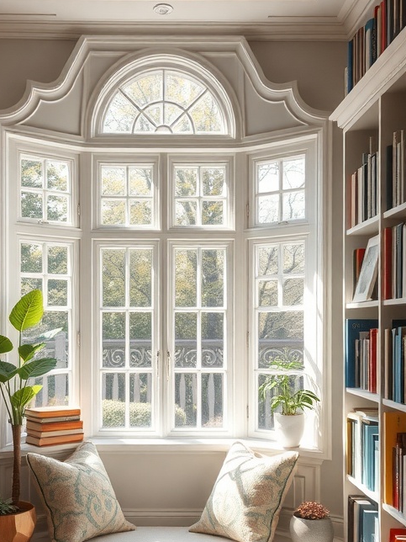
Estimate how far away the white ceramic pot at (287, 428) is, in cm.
340.8
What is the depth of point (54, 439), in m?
3.46
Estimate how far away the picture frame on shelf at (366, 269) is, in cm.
282.8
